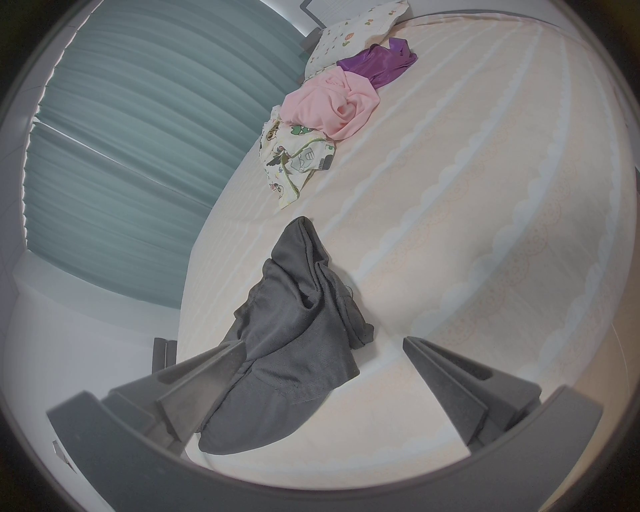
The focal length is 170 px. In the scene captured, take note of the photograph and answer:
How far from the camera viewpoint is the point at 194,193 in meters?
1.286

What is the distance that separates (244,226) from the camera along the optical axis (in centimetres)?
43.4

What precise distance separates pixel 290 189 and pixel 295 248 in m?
0.139

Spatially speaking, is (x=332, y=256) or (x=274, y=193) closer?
(x=332, y=256)

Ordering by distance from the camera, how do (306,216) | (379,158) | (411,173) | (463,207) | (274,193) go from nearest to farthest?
(463,207) < (411,173) < (379,158) < (306,216) < (274,193)

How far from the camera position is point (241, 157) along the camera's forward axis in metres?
1.291

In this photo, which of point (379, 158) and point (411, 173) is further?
point (379, 158)

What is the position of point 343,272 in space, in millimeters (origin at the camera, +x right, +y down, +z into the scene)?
(25, 16, 180)

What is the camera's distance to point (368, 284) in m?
0.155

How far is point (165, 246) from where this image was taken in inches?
56.13

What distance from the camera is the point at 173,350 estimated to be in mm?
1555

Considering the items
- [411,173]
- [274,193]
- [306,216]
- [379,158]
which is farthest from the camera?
[274,193]

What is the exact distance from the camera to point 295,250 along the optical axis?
0.213 m

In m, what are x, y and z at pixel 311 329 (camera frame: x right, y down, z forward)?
(-0.008, 0.069, 0.158)

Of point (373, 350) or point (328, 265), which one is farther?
point (328, 265)

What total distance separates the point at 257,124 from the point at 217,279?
1373 millimetres

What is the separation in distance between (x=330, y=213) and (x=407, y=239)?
110 mm

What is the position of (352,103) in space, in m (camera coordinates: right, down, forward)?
(0.057, -0.264, 0.236)

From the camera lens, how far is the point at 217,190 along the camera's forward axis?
1.374 metres

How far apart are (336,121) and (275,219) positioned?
206 mm

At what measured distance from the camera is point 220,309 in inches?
14.81

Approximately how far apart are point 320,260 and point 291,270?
39mm

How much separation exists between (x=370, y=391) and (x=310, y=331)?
76 millimetres
